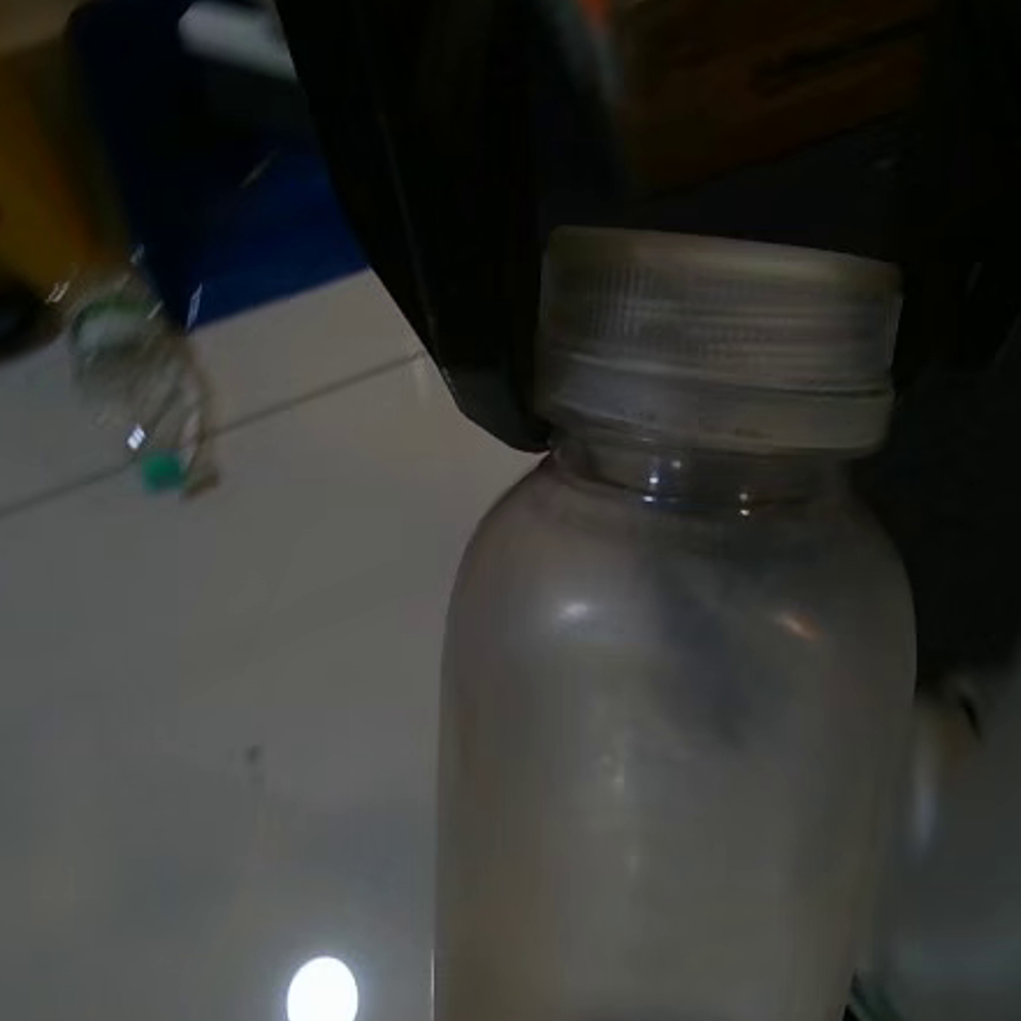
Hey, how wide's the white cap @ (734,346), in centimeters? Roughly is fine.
Approximately 2 cm
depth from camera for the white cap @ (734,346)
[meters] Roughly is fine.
Approximately 0.08 m
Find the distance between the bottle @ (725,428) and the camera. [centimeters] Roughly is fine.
Approximately 8 cm
